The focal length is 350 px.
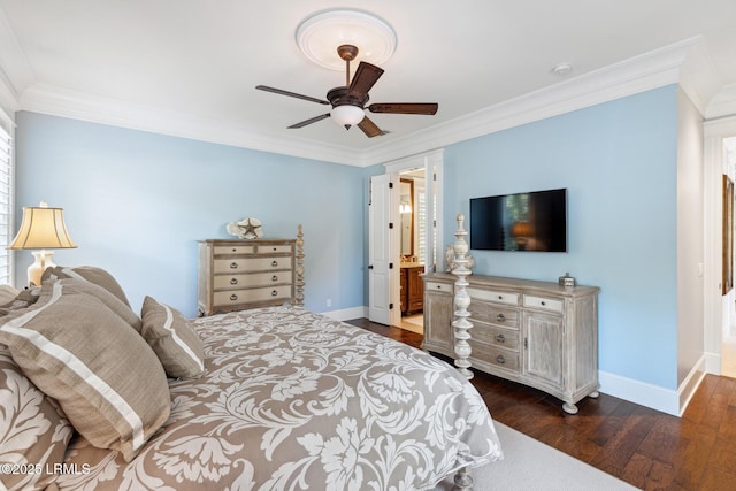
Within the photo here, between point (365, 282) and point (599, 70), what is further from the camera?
point (365, 282)

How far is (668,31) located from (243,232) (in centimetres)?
423

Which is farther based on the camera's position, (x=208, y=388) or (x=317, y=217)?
(x=317, y=217)

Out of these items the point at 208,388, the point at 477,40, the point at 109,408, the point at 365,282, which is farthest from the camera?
the point at 365,282

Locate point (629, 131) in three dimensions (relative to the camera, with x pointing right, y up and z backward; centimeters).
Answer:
(216, 94, -285)

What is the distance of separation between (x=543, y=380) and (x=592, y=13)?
8.73ft

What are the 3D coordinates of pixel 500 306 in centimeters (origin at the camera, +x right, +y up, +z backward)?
(121, -56, -315)

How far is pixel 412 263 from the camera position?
6.39 meters

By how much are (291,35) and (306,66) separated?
411mm

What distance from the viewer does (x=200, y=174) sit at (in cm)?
417

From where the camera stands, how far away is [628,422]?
2.49 meters

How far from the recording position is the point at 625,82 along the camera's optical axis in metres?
2.85

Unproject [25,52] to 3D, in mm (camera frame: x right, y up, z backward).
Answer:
(-2614, 1476, -2637)

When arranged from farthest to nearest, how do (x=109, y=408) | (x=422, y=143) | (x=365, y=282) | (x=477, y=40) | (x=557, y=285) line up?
(x=365, y=282) > (x=422, y=143) > (x=557, y=285) > (x=477, y=40) > (x=109, y=408)

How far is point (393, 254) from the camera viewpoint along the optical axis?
5.20 meters

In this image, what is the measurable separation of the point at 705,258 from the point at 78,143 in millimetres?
6240

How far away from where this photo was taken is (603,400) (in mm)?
2840

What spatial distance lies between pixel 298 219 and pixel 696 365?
15.2ft

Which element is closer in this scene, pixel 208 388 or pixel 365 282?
pixel 208 388

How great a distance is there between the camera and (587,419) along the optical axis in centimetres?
255

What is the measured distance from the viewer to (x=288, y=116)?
3992mm

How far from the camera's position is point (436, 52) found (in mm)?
2617

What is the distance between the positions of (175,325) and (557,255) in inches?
126
